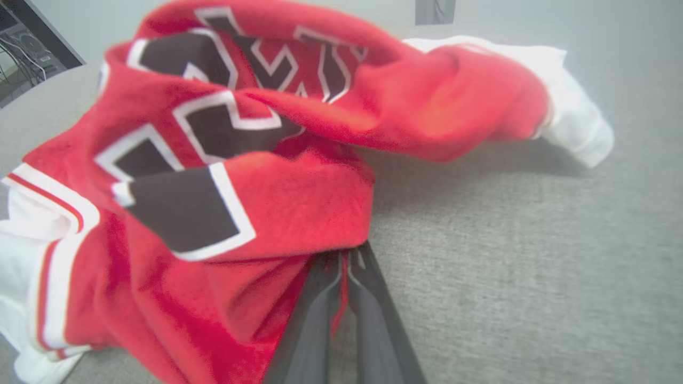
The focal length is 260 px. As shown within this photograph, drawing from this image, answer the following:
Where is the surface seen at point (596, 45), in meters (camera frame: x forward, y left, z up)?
(0.185, -0.190, 0.126)

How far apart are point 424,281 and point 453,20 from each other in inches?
22.75

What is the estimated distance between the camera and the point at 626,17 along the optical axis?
21.4 centimetres

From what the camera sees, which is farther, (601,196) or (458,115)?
(601,196)

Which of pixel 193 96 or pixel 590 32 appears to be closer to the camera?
pixel 193 96

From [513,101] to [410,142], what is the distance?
3.3 centimetres

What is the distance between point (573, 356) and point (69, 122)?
42.2 centimetres

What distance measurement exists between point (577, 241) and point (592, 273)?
0.013m

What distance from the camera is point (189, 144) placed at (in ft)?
0.239

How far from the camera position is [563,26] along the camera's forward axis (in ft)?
0.698

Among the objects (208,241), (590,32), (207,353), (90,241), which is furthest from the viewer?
(590,32)

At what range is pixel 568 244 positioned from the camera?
10.1 centimetres

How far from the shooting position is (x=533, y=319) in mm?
90

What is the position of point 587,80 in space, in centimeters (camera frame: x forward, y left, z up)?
(15.7, -15.4, 8.4)

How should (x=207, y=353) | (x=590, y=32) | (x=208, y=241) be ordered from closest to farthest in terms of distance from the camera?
(x=208, y=241) < (x=207, y=353) < (x=590, y=32)

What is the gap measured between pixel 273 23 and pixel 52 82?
584 mm

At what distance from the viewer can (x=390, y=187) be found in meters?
0.131

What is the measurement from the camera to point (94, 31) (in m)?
0.673

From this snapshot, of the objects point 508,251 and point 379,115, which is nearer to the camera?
point 379,115

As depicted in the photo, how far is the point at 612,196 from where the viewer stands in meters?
0.109

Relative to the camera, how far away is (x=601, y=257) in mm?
96

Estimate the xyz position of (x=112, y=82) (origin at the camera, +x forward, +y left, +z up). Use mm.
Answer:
(62, 56, 32)

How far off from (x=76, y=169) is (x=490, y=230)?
23.0 cm
